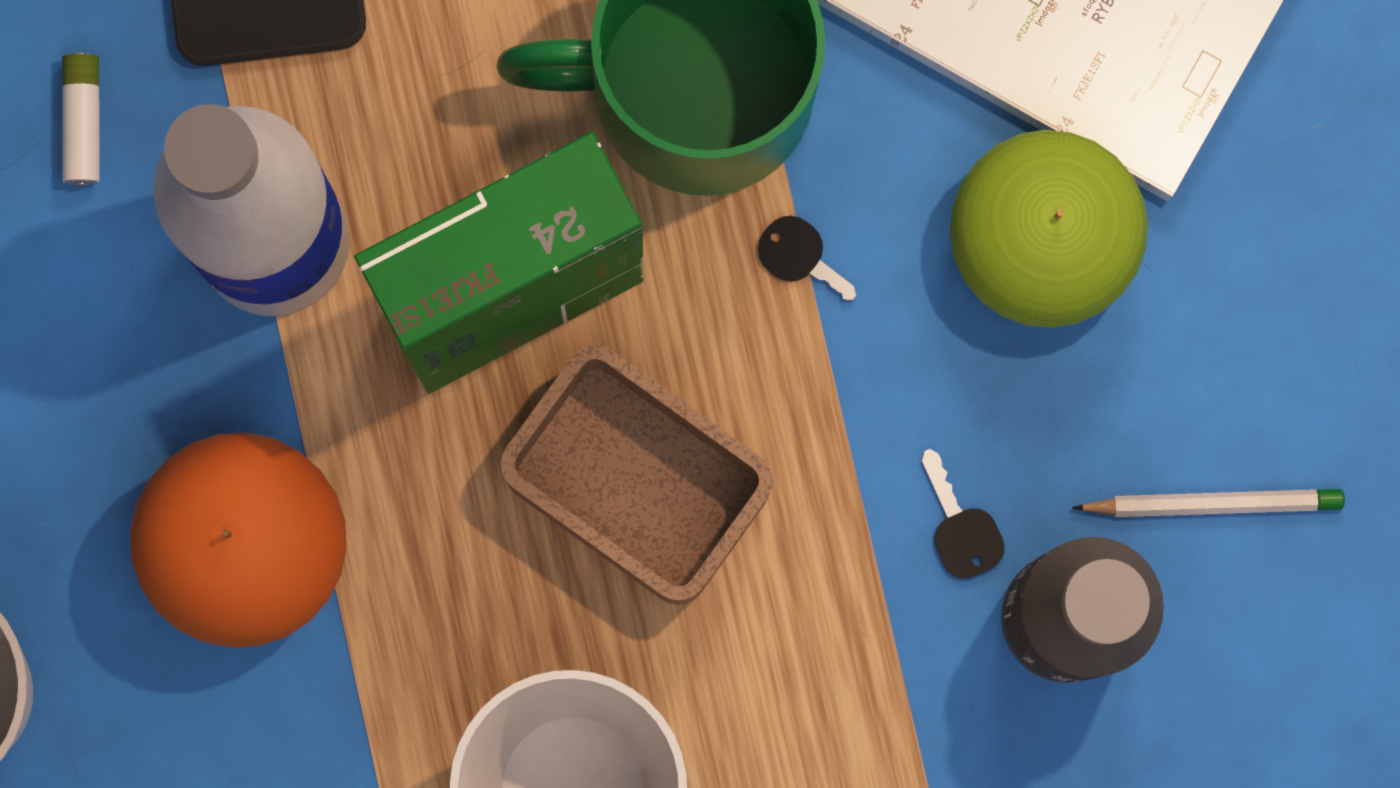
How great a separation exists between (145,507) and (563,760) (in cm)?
19.0

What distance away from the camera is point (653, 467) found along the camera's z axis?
61.82 inches

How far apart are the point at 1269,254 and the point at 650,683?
296 mm

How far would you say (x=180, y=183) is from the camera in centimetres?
135.4

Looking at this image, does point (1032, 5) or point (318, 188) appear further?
point (1032, 5)

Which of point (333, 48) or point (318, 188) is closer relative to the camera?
point (318, 188)

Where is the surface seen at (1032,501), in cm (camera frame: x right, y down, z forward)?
(13.0, 4.2, 157.5)

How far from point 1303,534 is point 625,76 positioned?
0.320 meters

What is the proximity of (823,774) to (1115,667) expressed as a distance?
0.149 m

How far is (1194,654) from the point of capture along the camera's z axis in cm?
157.0

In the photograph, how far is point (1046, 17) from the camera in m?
1.575

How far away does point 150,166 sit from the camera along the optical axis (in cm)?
158.3

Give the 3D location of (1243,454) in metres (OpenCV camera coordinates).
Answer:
(0.213, 0.024, 1.578)

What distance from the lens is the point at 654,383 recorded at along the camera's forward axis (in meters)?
1.535

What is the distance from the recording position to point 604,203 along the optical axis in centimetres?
141.5

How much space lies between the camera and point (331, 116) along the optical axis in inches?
62.40
